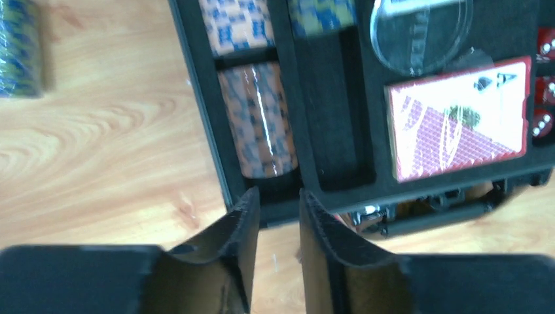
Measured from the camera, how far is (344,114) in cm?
20.9

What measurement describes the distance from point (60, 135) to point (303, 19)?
0.218m

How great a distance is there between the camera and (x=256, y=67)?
0.164 metres

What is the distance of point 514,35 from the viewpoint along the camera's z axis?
178mm

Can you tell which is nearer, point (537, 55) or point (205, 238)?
point (205, 238)

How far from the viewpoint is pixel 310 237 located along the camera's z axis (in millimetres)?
96

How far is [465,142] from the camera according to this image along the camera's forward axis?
0.620 feet

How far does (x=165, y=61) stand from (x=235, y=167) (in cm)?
10.5

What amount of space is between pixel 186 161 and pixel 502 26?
0.248m

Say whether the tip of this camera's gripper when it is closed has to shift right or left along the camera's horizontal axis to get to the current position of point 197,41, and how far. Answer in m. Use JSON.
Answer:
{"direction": "left", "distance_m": 0.050}

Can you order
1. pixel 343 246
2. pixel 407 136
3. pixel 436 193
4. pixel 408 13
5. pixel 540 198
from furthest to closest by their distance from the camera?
pixel 540 198 > pixel 436 193 > pixel 407 136 > pixel 408 13 > pixel 343 246

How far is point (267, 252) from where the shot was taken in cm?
27.6

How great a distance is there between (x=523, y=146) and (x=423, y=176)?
0.071 meters

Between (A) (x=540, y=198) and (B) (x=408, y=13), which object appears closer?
(B) (x=408, y=13)

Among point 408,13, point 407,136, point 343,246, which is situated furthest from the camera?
point 407,136

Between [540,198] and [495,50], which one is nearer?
[495,50]

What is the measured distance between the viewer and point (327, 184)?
212 mm

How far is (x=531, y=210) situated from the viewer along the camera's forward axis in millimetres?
278

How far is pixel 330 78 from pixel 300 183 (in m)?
0.079

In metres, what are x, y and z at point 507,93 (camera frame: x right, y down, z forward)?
(0.145, -0.042, 0.180)

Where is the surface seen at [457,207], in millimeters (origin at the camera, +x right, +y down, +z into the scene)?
(155, 42, 248)

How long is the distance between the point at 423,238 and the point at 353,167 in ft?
0.418

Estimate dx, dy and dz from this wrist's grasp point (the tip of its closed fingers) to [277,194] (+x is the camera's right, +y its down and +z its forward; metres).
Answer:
(-0.002, 0.009, 0.065)

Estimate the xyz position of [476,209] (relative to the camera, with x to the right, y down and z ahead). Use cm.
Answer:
(17.1, 4.3, 24.6)

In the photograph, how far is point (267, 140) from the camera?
0.176m

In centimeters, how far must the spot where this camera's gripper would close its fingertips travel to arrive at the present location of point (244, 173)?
4.7

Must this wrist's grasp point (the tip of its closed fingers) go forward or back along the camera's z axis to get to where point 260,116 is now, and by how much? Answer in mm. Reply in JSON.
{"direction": "forward", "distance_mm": 22}
